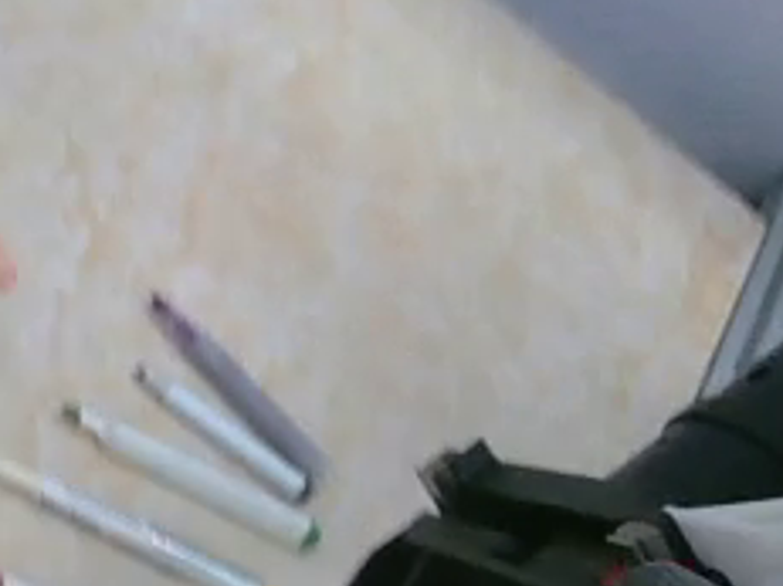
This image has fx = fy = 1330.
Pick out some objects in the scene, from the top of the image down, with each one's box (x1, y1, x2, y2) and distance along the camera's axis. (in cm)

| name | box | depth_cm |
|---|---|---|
| purple marker | [149, 295, 329, 501] | 54.6 |
| white marker | [132, 366, 308, 501] | 53.4 |
| white marker | [61, 403, 322, 552] | 51.8 |

